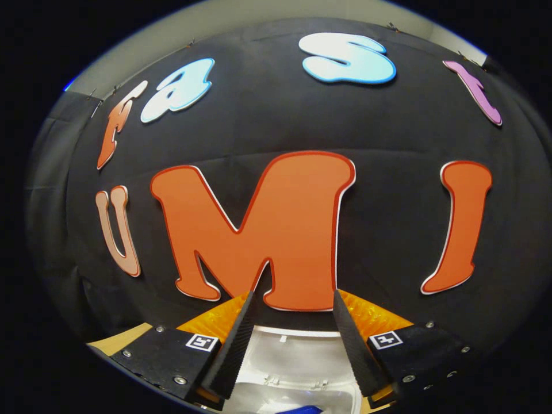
What depth would a depth sensor at the camera report for the spot at [295, 155]? Use metres. Just the number. Answer: 0.238
From the camera's point of view, is the spot at [395, 207] or the spot at [271, 333] farther away? Answer: spot at [271, 333]
I'd like the distance from the camera to the spot at [148, 219]. Use metres. Just the number. Answer: 0.312
Where along the depth axis is the spot at [209, 94], counting from the camera? Use metres. Just the number. Answer: 0.266
